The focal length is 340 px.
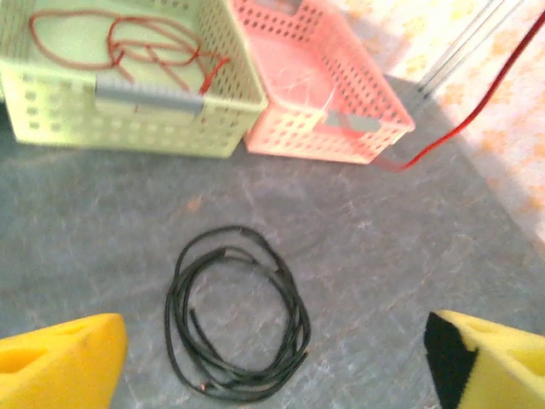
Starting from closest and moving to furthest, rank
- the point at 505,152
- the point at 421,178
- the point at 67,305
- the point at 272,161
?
the point at 67,305 < the point at 272,161 < the point at 421,178 < the point at 505,152

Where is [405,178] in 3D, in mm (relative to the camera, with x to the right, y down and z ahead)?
(206, -40, 500)

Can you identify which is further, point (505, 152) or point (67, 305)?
point (505, 152)

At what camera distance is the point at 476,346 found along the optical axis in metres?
0.07

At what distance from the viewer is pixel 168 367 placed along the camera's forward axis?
0.23 metres

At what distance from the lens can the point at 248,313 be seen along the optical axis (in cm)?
27.4

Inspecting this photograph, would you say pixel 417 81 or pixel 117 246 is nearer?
pixel 117 246

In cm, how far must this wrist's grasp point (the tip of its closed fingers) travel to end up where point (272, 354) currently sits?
18.9

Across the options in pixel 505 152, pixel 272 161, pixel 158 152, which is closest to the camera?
pixel 158 152

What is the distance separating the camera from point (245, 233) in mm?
320

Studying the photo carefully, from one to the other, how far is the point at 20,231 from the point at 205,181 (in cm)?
15.7

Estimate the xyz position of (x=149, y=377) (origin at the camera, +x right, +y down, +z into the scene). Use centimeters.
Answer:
(-7.9, 11.4, 22.0)

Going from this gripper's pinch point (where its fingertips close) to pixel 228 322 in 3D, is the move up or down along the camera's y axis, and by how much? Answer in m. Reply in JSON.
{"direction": "down", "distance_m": 0.058}

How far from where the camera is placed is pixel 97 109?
0.855ft

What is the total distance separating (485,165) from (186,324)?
2.230ft

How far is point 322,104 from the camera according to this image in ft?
1.69

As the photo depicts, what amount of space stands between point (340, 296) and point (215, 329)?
13.0 centimetres

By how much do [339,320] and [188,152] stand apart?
0.716 ft

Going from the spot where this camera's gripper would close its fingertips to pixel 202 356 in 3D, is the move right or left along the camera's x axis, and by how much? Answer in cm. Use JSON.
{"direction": "left", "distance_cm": 4.8}

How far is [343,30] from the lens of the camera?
0.53m

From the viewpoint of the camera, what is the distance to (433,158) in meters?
0.58

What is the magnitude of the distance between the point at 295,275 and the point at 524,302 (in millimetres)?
349

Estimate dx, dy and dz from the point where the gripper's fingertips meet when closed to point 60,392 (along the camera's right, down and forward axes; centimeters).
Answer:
(-4.4, 0.4, -2.5)

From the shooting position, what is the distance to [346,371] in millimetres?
281

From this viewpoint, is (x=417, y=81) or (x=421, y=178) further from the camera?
(x=417, y=81)

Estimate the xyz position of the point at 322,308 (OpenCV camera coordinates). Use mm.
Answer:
(50, 94, 308)

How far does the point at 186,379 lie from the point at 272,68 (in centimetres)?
44.3
